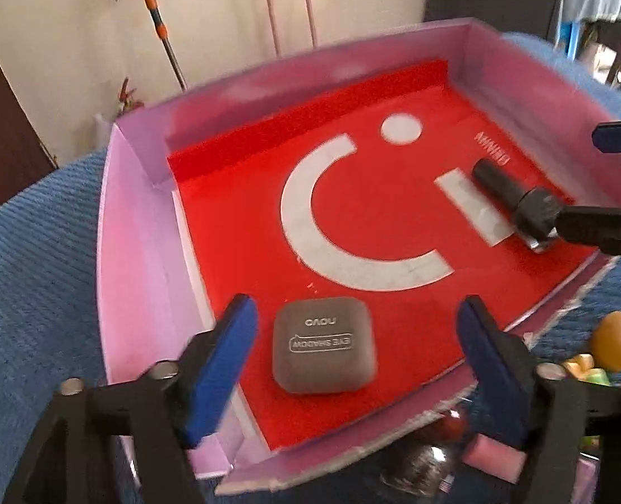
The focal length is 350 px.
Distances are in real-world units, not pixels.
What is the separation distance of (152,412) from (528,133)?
31.5 cm

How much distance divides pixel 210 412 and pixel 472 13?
1535 mm

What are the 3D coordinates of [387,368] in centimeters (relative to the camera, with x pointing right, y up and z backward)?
(3.8, -6.1, -17.1)

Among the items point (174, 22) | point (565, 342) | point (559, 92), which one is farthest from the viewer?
point (174, 22)

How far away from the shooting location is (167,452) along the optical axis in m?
0.06

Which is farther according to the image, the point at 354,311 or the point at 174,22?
the point at 174,22

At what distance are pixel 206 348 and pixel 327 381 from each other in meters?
0.08

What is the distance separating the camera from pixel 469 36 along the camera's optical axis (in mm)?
248

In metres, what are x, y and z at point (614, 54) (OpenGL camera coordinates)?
(1.759, 1.121, -1.189)

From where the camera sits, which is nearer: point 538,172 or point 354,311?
point 354,311

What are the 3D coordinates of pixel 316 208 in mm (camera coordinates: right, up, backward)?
(4, 29, -233)

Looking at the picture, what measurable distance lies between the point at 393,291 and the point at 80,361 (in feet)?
0.70

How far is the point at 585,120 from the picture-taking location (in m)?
0.18

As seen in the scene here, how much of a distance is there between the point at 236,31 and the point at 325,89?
1136 millimetres

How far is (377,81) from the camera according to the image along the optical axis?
0.849 feet

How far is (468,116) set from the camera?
260mm

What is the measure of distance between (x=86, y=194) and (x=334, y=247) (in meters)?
0.24

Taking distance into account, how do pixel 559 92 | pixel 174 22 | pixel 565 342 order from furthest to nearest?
pixel 174 22 → pixel 559 92 → pixel 565 342

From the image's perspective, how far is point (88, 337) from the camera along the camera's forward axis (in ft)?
0.66

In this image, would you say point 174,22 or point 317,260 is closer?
point 317,260

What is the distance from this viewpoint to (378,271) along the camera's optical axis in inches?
8.00

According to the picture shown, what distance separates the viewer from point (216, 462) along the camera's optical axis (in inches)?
5.64

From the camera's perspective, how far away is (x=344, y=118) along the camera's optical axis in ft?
0.89
